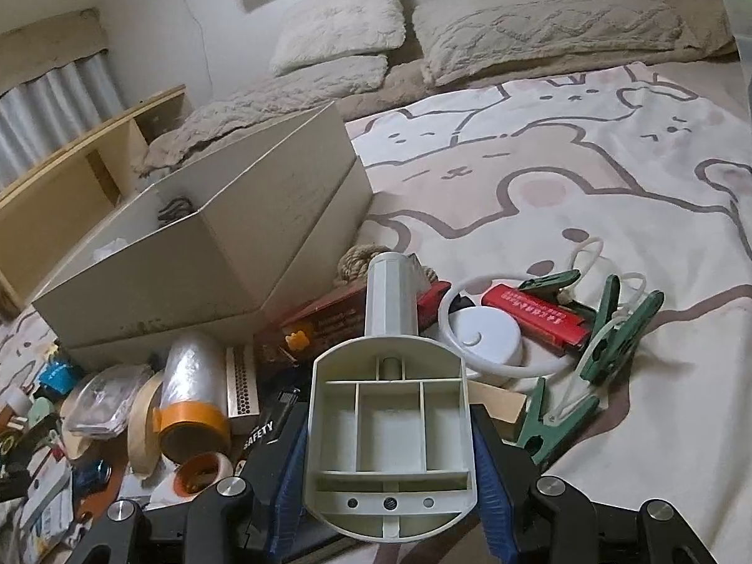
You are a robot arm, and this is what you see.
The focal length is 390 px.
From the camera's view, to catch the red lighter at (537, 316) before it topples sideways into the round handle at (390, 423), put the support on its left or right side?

left

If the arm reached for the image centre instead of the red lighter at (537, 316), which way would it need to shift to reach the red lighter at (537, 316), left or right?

right

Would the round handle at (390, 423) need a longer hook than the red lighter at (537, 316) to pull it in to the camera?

no

